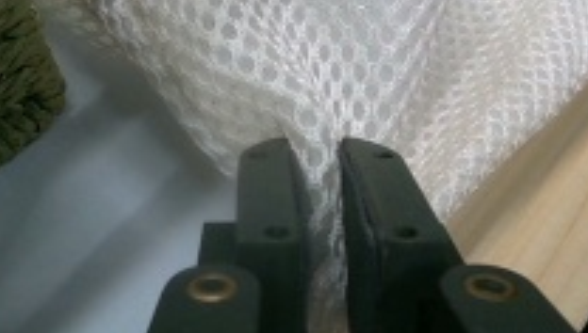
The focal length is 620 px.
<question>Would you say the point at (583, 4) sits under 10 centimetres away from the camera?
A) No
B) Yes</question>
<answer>A</answer>
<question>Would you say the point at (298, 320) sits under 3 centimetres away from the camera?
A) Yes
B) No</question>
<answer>B</answer>
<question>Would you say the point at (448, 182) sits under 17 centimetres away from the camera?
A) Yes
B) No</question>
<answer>A</answer>
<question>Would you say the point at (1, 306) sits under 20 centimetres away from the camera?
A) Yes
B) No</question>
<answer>A</answer>
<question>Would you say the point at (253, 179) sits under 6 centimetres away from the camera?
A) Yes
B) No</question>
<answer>B</answer>
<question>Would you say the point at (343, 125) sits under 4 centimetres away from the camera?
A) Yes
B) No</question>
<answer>B</answer>
